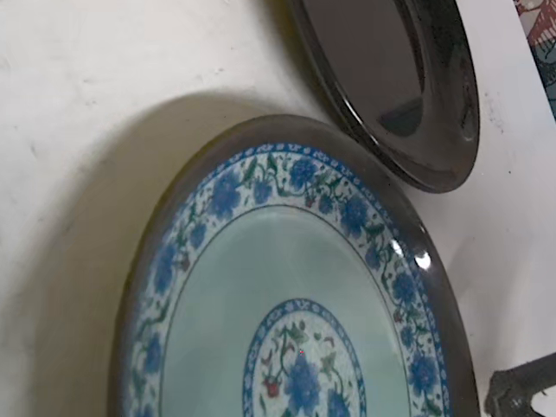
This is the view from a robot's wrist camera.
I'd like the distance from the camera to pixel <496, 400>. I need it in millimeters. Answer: 204 mm
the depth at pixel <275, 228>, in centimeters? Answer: 17.5 cm
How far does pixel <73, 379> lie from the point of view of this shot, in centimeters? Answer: 11.8 cm
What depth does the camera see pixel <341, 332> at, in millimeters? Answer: 187 mm
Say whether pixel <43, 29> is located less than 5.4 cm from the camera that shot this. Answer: no
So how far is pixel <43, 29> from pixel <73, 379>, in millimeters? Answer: 71 mm
